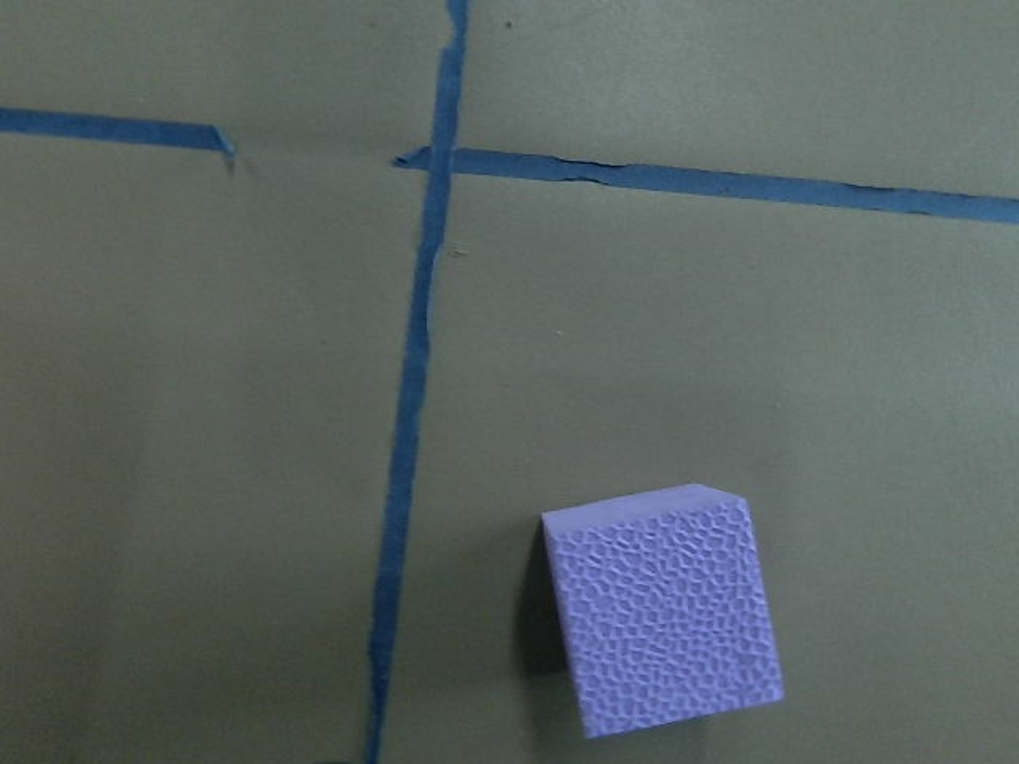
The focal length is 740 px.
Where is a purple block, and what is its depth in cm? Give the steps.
Location: (656, 572)
Endpoints: (563, 626), (763, 586)
Span in the image = sqrt((763 - 563)^2 + (626 - 586)^2) = 204 px
True span ≈ 6.1 cm
Depth = focal length * true span / span in the image = 740 * 6.1 / 204 = 22.1 cm
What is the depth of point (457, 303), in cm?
28.7
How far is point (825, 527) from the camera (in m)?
0.280
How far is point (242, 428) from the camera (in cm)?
28.3
